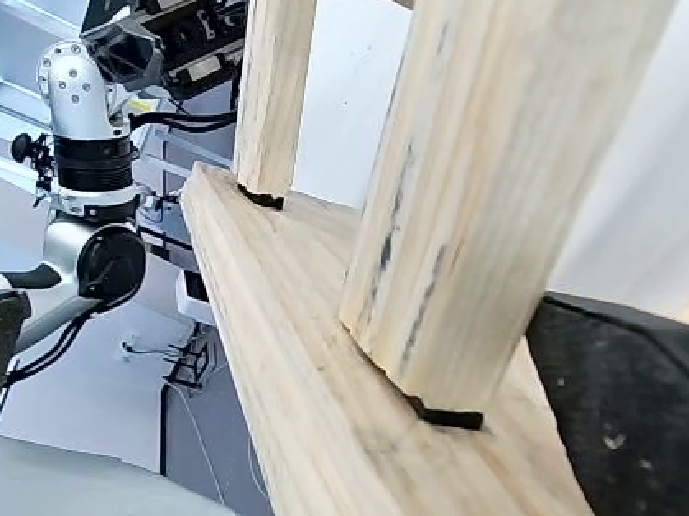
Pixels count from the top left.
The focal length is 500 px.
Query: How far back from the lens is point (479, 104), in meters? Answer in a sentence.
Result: From the viewpoint of this photo, point (479, 104) is 0.069 m away.
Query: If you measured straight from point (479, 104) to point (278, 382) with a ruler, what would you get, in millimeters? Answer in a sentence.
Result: As the crow flies, point (479, 104) to point (278, 382) is 58 mm.
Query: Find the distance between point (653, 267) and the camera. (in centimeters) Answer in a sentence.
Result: Along the camera's viewing axis, point (653, 267) is 19.8 cm out.
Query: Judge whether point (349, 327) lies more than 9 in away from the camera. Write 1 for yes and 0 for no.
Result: 0
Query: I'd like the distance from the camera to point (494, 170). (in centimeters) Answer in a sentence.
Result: From the lens, point (494, 170) is about 6.9 cm away.
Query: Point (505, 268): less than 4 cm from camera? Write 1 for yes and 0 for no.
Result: 0
